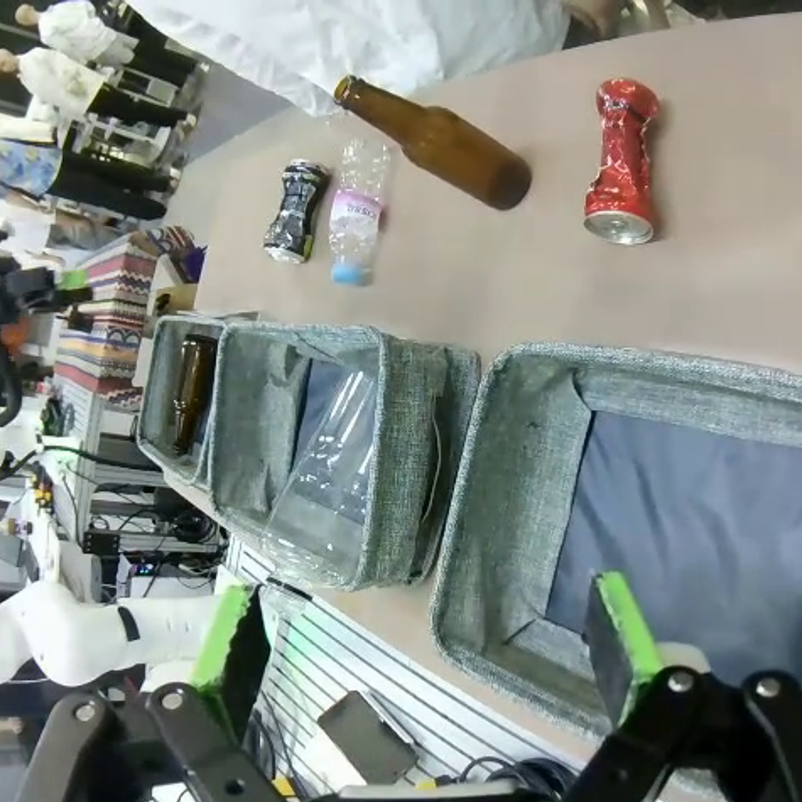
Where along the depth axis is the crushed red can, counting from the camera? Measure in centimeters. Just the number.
39.5
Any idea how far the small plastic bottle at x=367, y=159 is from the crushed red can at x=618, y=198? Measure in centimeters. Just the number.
38.7
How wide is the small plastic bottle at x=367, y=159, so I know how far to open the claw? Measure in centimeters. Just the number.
5.3
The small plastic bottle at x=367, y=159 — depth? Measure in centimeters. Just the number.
68.6
